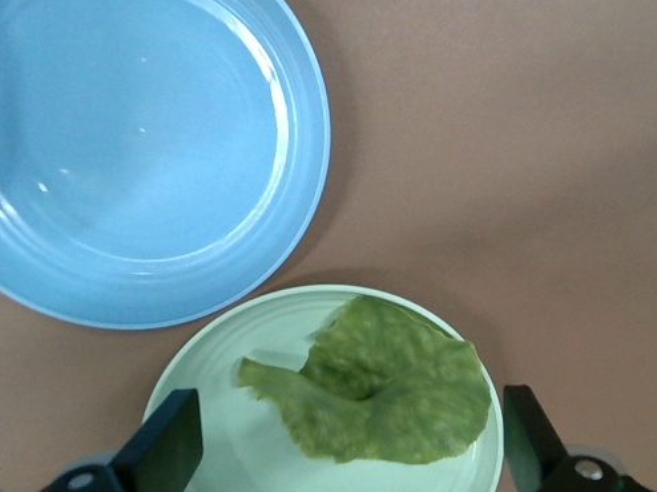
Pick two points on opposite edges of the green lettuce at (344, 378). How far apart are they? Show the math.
Actual size ≈ 13.4 cm
Edges: (238, 376), (484, 381)
Size in the image = √((484 − 238)² + (381 − 376)²) = 246 px
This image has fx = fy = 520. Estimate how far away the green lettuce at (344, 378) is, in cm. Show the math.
Distance = focal length × actual size / size in the image = 520 × 13.4 / 246 = 28.3 cm
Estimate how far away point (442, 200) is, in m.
0.29
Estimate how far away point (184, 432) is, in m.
0.14
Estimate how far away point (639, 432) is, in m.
0.33
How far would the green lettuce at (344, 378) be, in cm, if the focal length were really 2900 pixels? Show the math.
Distance = focal length × actual size / size in the image = 2900 × 13.4 / 246 = 158.0 cm
